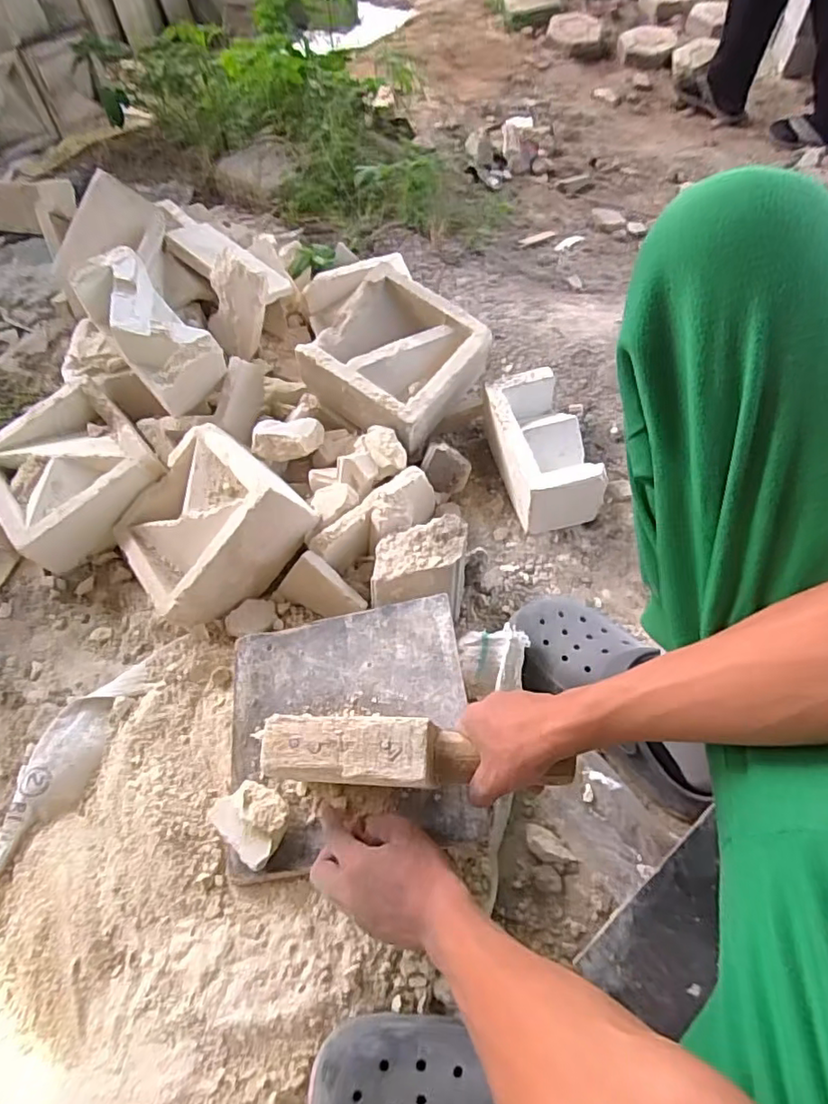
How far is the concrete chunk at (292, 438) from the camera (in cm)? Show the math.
Endpoints: (251, 441), (324, 438)
Physical size ~ 10.0 cm
Size in the image = sqrt((324 - 251)**2 + (441 - 438)**2) = 73 px
Focal length ~ 580 px
Depth = focal length * physical size / size in the image = 580 * 10.0 / 73 = 79.5 cm
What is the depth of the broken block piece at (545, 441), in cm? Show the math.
Endpoints: (517, 373), (576, 527)
Physical size ~ 22.5 cm
Size in the image = sqrt((576 - 517)**2 + (527 - 373)**2) = 165 px
Depth = focal length * physical size / size in the image = 580 * 22.5 / 165 = 79.1 cm
